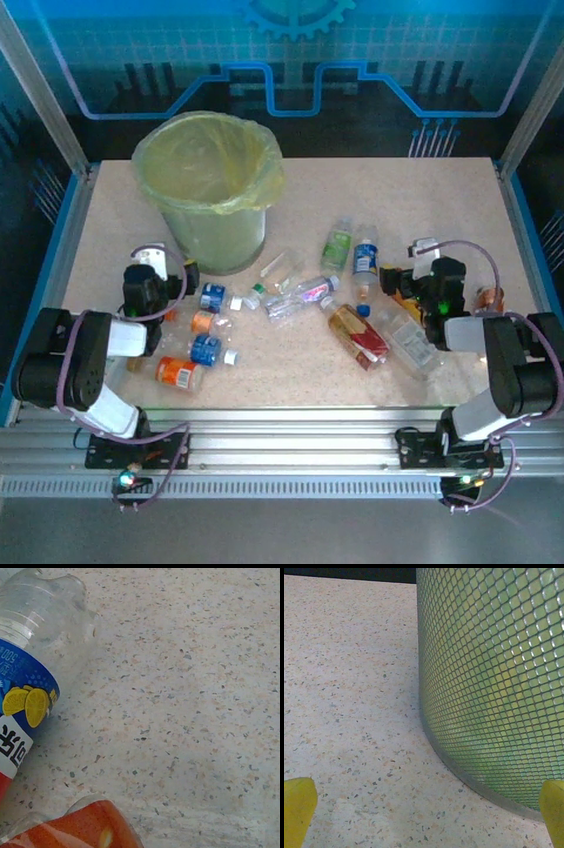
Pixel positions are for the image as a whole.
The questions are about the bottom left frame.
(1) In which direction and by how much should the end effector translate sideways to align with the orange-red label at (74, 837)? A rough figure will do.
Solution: 2 centimeters to the left
